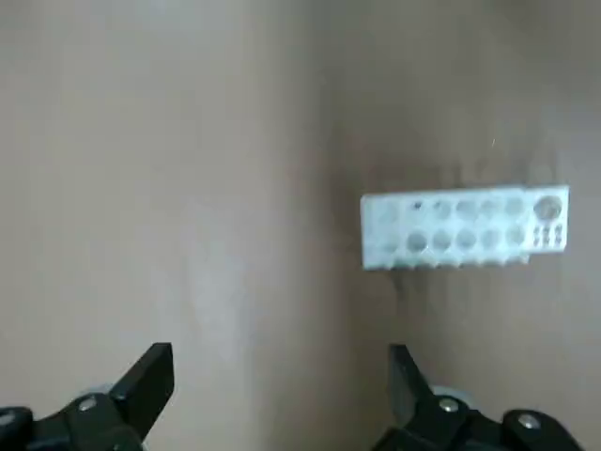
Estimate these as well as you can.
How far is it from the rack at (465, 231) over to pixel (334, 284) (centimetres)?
about 19 cm
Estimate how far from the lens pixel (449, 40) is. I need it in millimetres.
about 471 mm
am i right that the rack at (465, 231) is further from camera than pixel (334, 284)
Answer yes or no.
no
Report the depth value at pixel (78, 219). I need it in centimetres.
about 52 cm
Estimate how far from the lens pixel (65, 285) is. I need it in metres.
about 0.54 m
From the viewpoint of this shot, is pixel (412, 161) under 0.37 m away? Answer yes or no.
no
